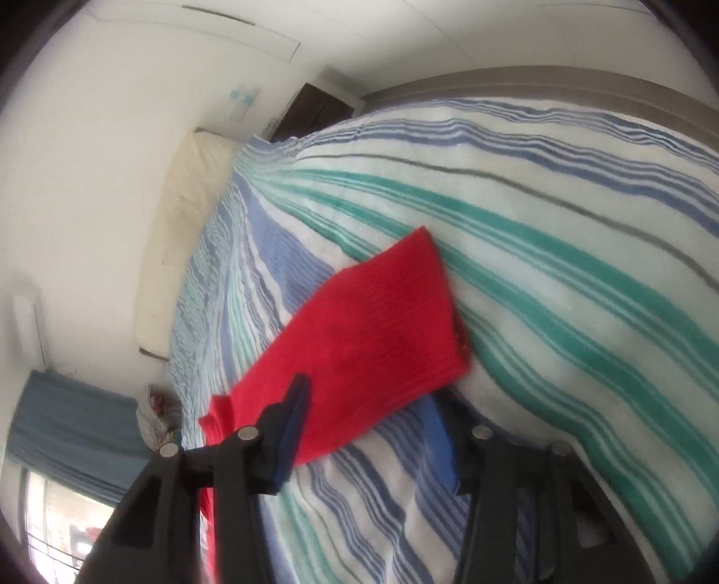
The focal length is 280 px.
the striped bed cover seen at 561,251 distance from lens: 6.6 centimeters.
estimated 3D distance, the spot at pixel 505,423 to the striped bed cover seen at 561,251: 5.6 centimeters.
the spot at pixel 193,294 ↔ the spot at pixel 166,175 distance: 77.4 centimeters.
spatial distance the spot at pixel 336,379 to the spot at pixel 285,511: 13.1 centimeters.
